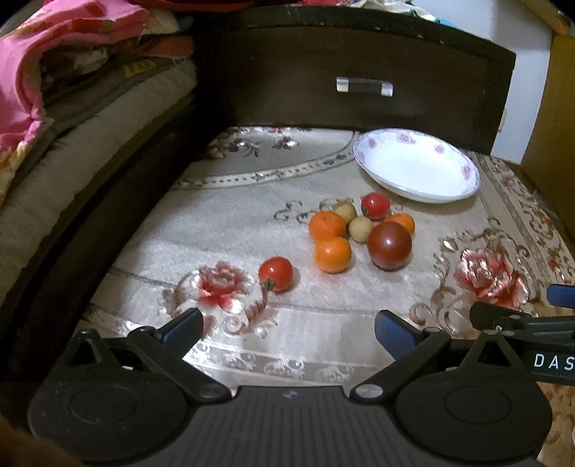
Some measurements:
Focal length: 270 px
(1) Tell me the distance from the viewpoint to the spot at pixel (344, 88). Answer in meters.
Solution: 0.350 meters
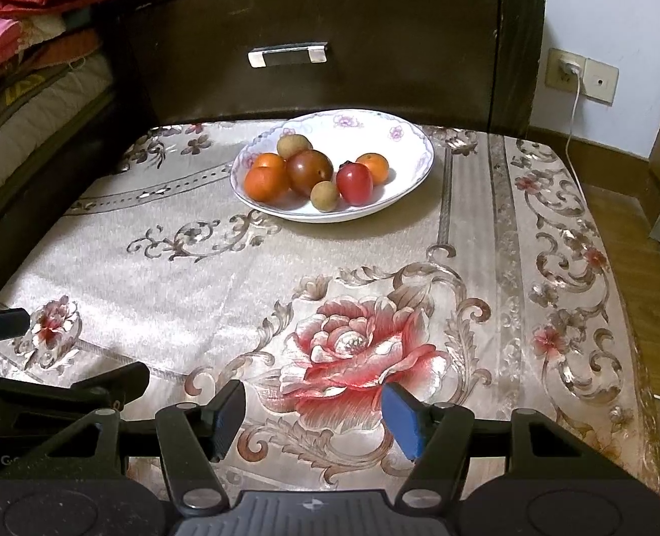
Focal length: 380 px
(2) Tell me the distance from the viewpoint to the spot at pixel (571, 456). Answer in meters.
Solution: 0.061 meters
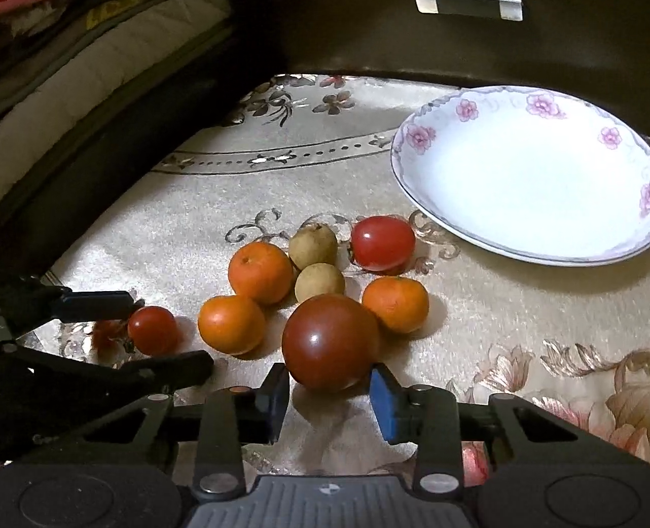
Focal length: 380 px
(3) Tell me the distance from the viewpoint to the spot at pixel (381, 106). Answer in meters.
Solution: 0.314 meters
